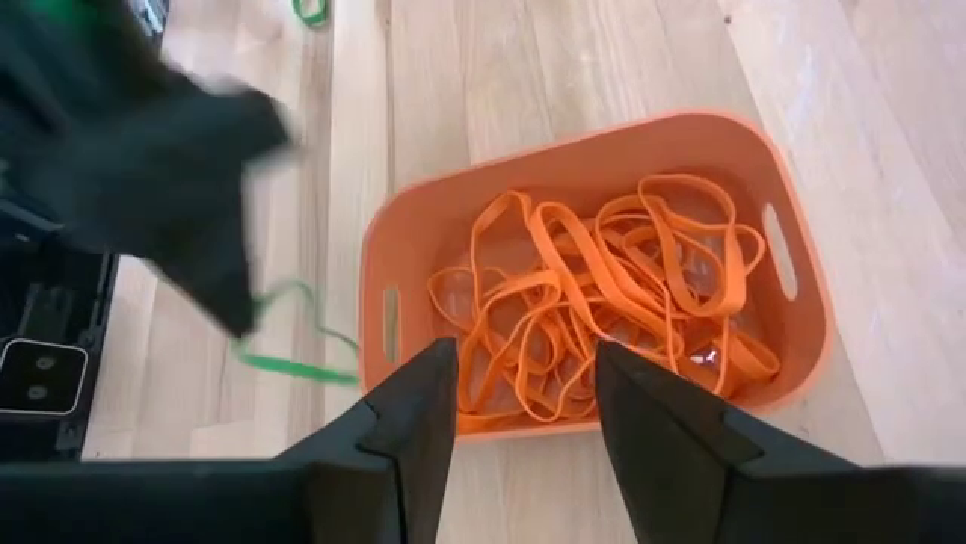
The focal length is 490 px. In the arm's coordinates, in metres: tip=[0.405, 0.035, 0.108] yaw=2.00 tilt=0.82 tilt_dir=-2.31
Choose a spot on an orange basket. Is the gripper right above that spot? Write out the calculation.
Orange basket: pixel (578, 173)
Spot straight below the gripper: (612, 409)
Gap right in the image ≈ 0.001 m
Gap up in the image ≈ 0.087 m
Image right, in the arm's axes = (cos(yaw), sin(yaw)) = (cos(2.00), sin(2.00)) = (-0.416, 0.909)
Image up, in the arm's axes = (-sin(yaw), cos(yaw)) = (-0.909, -0.416)
Move = gap right · image right + gap up · image up = 0.001 · (-0.416, 0.909) + 0.087 · (-0.909, -0.416) = (-0.079, -0.035) m
New position = tip + move = (0.405, 0.035) + (-0.079, -0.035) = (0.326, 0.000) m
Distance to move = √((-0.079)² + (-0.035)²) = 0.086 m
Lined up (within 0.02 m)? 0.086 ≥ 0.02, so no
